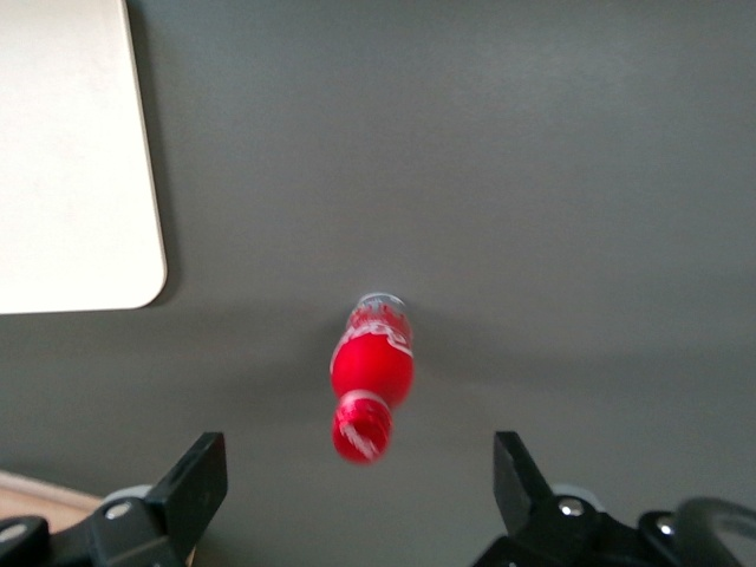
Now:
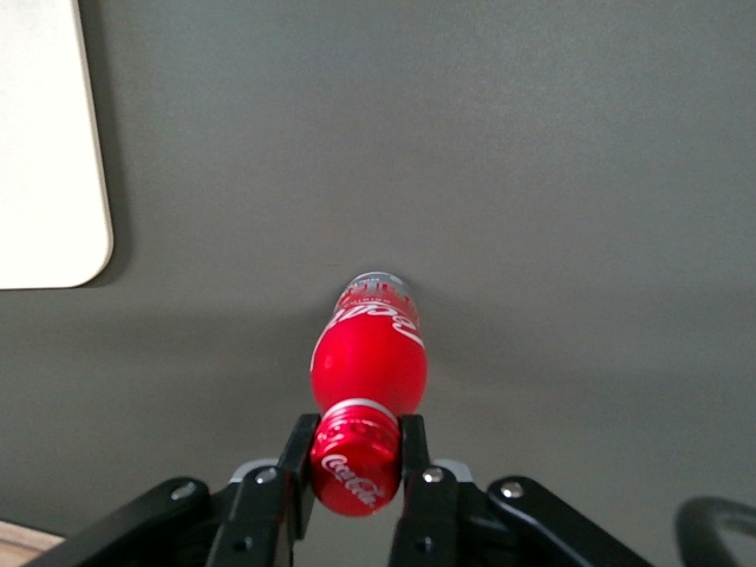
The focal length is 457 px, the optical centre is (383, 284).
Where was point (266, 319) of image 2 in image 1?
[290, 331]
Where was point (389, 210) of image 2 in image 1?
[387, 243]
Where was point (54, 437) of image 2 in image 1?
[122, 427]
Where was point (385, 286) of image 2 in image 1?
[385, 307]
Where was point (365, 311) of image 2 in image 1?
[369, 331]
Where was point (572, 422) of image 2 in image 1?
[540, 410]
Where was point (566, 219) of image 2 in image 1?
[530, 247]
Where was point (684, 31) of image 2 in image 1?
[621, 96]
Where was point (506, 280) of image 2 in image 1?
[483, 297]
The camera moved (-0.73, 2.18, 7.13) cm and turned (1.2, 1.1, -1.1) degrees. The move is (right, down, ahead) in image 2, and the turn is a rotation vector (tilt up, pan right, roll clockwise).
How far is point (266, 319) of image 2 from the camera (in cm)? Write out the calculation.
Match in image 1: (290, 331)
Lens distortion: small
With the camera's turn undone = (290, 331) rotated by (-1.2, -1.1, 1.1) degrees = (280, 339)
Disparity in y = 339 - 319 = 20 px
Pixels from centre = 339 - 284 = 55 px
Depth = (focal length * move down - pixels from centre * move ahead) / disparity = (457 * 2.18 - 55 * 7.13) / 20 = (996.26 - 392.15) / 20 = 604.11 / 20 = 30.2 cm
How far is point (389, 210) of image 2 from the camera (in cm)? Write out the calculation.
Match in image 1: (387, 243)
Lens distortion: small
With the camera's turn undone = (387, 243) rotated by (-1.2, -1.1, 1.1) degrees = (379, 253)
Disparity in y = 253 - 210 = 43 px
Pixels from centre = 253 - 284 = -31 px
Depth = (focal length * move down - pixels from centre * move ahead) / disparity = (457 * 2.18 - (-31) * 7.13) / 43 = (996.26 - (-221.03)) / 43 = 1217.29 / 43 = 28.3 cm
